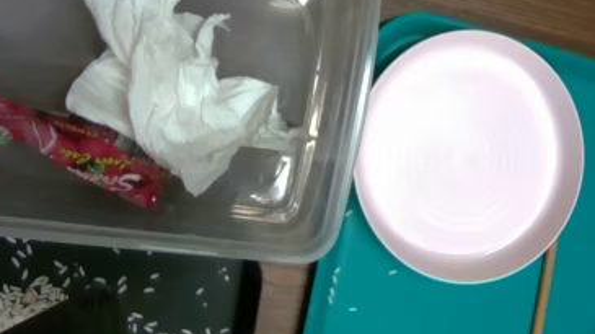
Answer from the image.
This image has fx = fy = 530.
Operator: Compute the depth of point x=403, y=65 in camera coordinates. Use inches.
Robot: That's 14.5 inches.
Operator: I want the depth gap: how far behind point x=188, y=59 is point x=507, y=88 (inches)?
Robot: 2.3 inches more distance.
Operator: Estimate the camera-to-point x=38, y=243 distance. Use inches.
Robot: I'd say 14.3 inches.
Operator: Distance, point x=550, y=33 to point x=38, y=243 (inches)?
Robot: Looks like 15.7 inches.
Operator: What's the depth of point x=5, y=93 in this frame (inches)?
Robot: I'd say 13.9 inches.
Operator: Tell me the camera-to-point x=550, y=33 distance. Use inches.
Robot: 15.8 inches.
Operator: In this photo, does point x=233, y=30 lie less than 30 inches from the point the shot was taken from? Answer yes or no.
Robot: yes
